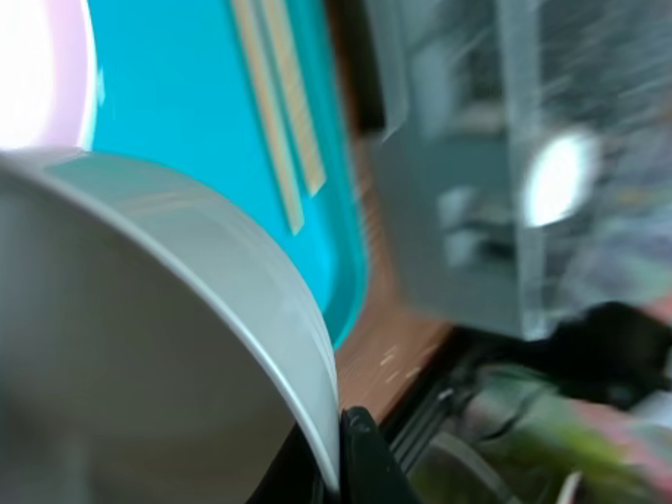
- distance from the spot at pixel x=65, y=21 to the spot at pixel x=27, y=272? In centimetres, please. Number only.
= 8.2
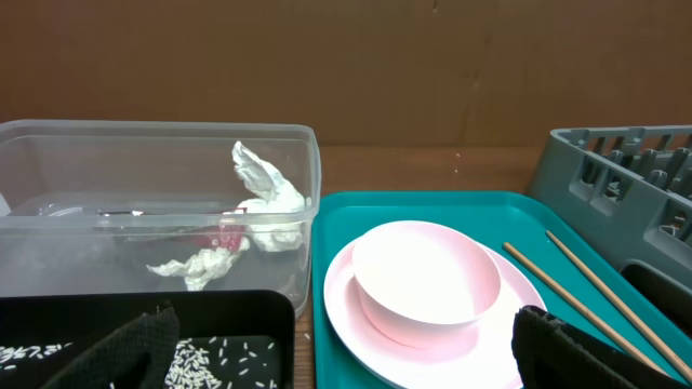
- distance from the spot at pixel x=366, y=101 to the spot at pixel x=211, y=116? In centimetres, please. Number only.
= 25.9
